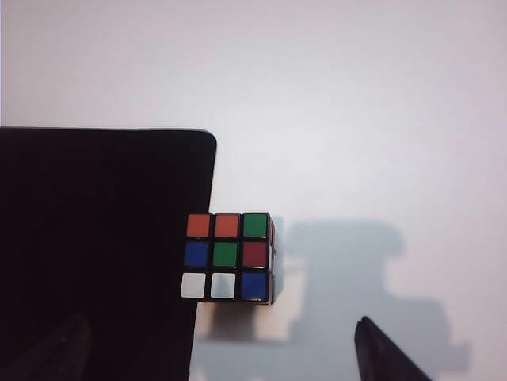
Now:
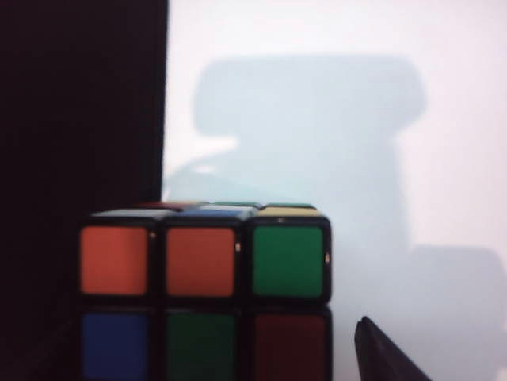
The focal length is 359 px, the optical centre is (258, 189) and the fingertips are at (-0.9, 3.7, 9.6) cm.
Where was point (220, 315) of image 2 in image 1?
[232, 243]
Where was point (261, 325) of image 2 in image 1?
[245, 246]
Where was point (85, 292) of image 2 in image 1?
[188, 236]
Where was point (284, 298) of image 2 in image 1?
[253, 237]
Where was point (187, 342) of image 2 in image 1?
[220, 252]
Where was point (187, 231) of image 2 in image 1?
[223, 215]
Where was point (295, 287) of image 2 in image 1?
[257, 234]
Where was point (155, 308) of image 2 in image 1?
[210, 241]
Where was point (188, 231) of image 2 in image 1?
[223, 215]
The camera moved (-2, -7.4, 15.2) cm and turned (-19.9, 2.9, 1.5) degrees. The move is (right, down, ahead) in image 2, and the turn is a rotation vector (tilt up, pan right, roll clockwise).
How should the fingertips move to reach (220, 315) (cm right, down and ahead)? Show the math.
Match in image 1: (232, 243)
Lens distortion: small
With the camera's turn undone = (232, 243) rotated by (19.9, -2.9, -1.5) degrees = (213, 118)
Disparity in y = 118 - 315 = -197 px
Pixels from centre = 118 - 189 = -71 px
Depth = (focal length * move down - pixels from centre * move ahead) / disparity = (359 * (-7.4) - (-71) * 15.2) / (-197) = (-2656.6 - (-1079.2)) / (-197) = -1577.4 / (-197) = 8.0 cm
Right of the camera = (x - centre x) * depth / focal length = (220 - 258) * 8.0 / 359 = -0.8 cm
Down from the camera = (y - centre y) * depth / focal length = (315 - 189) * 8.0 / 359 = 2.8 cm
Offset = (right, down, depth) - fingertips = (-0.8, 2.8, 8.0) - (-0.9, 3.7, 9.6) = (0.1, -0.9, -1.6) cm
If I closed now, would that point be between the fingertips? maybe
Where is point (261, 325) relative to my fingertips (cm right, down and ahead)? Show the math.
Match in image 1: (245, 246)
Lens distortion: small
With the camera's turn undone = (245, 246) rotated by (19.9, -2.9, -1.5) degrees = (226, 121)
Disparity in y = 121 - 325 = -204 px
Pixels from centre = 121 - 189 = -68 px
Depth = (focal length * move down - pixels from centre * move ahead) / disparity = (359 * (-7.4) - (-68) * 15.2) / (-204) = (-2656.6 - (-1033.6)) / (-204) = -1623 / (-204) = 8.0 cm
Right of the camera = (x - centre x) * depth / focal length = (261 - 258) * 8.0 / 359 = 0.1 cm
Down from the camera = (y - centre y) * depth / focal length = (325 - 189) * 8.0 / 359 = 3.0 cm
Offset = (right, down, depth) - fingertips = (0.1, 3.0, 8.0) - (-0.9, 3.7, 9.6) = (1.0, -0.7, -1.6) cm
If I closed now, would that point be between the fingertips? maybe
